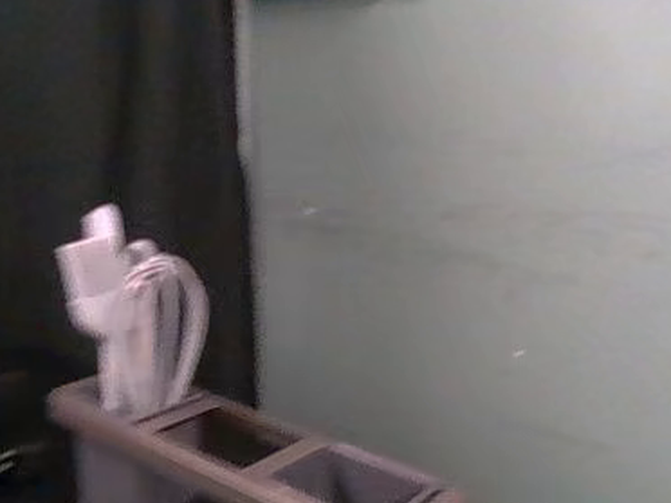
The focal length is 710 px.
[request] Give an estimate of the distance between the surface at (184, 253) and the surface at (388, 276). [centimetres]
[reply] Just about 30.5 centimetres.
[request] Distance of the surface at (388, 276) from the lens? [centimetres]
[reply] 92.6 centimetres from the camera.
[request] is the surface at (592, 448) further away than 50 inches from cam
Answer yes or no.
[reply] No
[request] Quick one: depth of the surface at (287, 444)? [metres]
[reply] Close to 0.353 metres.
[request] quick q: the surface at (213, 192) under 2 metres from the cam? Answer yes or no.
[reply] Yes
